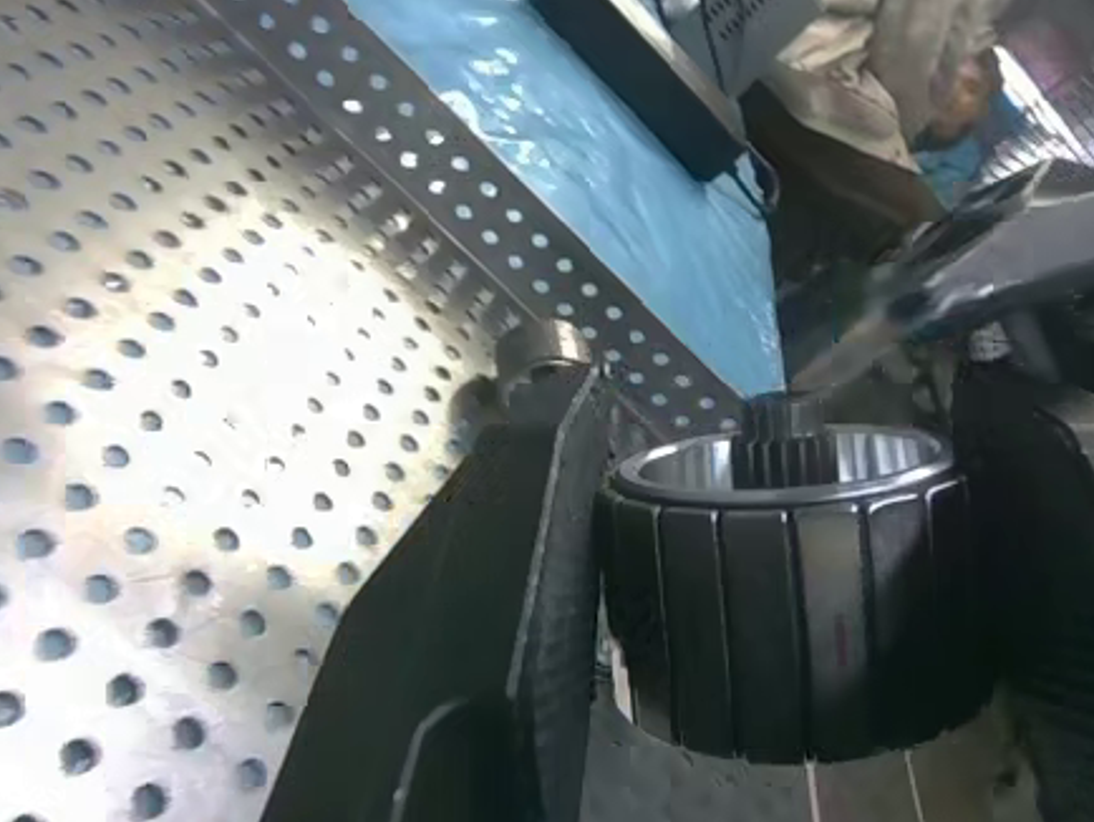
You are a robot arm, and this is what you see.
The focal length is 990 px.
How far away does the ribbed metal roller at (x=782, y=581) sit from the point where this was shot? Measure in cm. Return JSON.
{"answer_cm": 8.3}
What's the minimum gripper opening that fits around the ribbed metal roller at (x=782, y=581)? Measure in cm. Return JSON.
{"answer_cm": 3.4}
